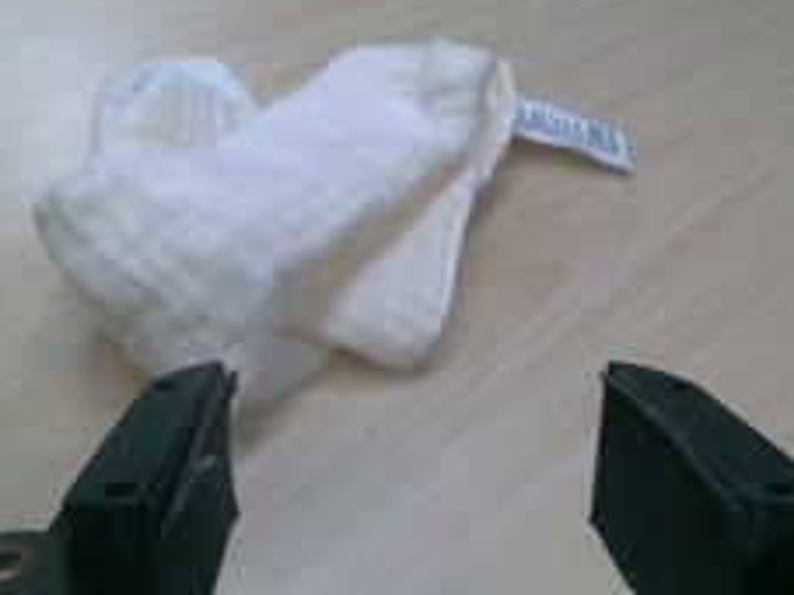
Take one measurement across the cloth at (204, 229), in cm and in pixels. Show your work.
Real size ≈ 12.5 cm
Edge pixels: (44, 241), (470, 211)
Size in the image = √((470 − 44)² + (241 − 211)²) = 427 px
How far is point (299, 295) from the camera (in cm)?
21.3
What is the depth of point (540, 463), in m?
0.210
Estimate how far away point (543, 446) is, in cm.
21.3
